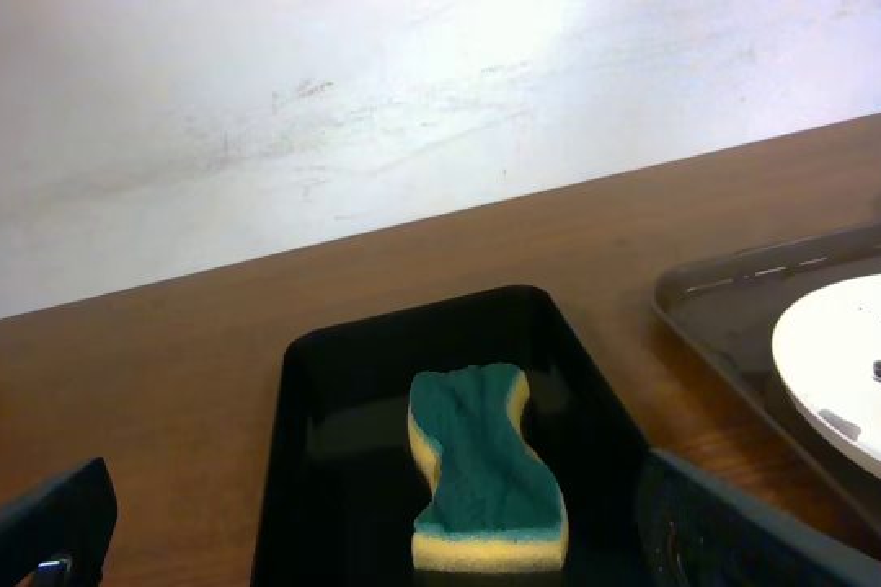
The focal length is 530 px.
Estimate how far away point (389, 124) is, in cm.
57.0
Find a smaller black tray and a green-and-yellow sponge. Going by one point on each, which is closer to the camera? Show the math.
Smaller black tray: at (346, 491), depth ≈ 30.9 cm
Green-and-yellow sponge: at (491, 529), depth ≈ 23.0 cm
Compare the depths: 23.0 < 30.9
Answer: green-and-yellow sponge
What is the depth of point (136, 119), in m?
0.556
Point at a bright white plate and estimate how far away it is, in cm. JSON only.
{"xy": [836, 335], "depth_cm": 31.3}
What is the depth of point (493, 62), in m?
0.545
